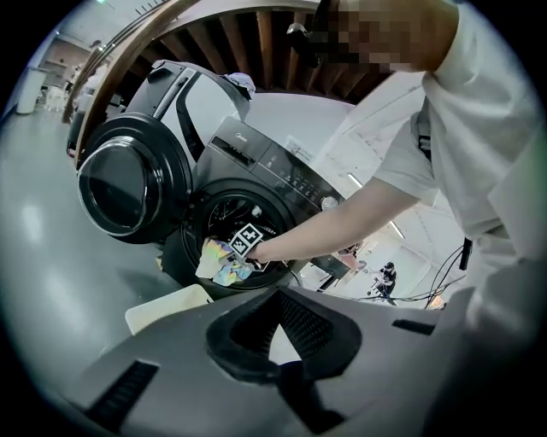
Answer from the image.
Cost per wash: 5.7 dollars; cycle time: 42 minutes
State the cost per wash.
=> 5.7 dollars
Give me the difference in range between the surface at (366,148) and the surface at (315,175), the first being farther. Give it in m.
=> 1.750
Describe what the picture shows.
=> A fisheye view shows a person in a white shirt reaching a colorful cloth into the opening of a dark front-loading washing machine, with a curved wooden staircase behind it.
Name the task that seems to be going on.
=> Handling laundry at a washing machine
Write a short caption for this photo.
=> Loading a front-load washer
